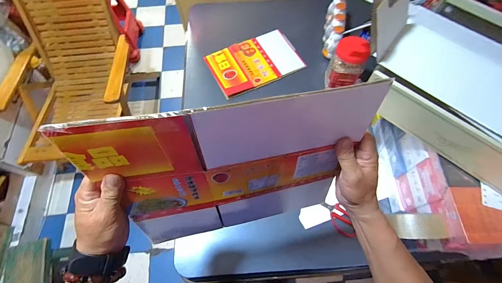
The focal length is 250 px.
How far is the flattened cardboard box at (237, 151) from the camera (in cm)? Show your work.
Endpoints: (39, 129), (393, 82)
Real size ~ 49.9 cm
Size in pixels = sqrt((393 - 39)**2 + (129 - 82)**2) = 357 px
Distance = focal length * real size / size in pixels = 250 * 49.9 / 357 = 34.9 cm
